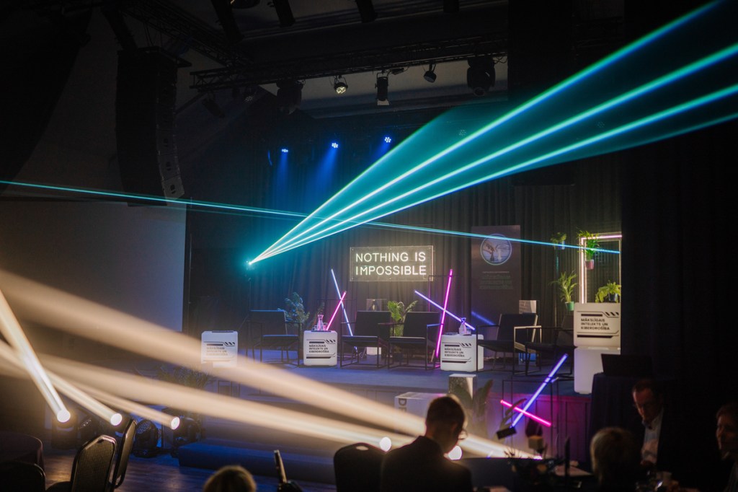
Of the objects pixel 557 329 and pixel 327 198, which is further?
pixel 327 198

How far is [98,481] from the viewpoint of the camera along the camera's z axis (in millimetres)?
3346

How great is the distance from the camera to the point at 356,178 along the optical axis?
1145 centimetres

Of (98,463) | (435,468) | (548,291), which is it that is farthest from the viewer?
(548,291)

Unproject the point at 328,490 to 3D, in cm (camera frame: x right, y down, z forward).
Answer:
(-34, 202, 514)

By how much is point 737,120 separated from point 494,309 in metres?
5.77

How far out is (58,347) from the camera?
8227mm

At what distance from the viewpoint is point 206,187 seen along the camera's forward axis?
444 inches

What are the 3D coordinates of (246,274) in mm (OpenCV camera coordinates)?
(-2294, 535, 11688)

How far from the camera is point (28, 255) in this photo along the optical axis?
25.4ft

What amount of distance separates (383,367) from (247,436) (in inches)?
107

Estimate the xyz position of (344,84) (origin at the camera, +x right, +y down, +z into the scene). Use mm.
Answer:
(-323, -2155, 8328)

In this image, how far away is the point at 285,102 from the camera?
852 cm

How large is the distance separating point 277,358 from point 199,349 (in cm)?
121

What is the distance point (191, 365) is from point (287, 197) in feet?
18.2

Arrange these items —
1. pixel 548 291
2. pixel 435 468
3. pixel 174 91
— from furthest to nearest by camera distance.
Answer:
pixel 548 291, pixel 174 91, pixel 435 468

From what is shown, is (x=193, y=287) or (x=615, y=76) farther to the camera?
(x=193, y=287)

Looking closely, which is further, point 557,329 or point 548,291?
point 548,291

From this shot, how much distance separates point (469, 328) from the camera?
29.6ft

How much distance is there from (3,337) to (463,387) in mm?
5379

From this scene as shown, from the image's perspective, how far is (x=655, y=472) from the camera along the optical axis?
2668mm

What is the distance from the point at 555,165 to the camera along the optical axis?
4.65 m

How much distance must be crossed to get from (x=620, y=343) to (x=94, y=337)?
6.86 metres
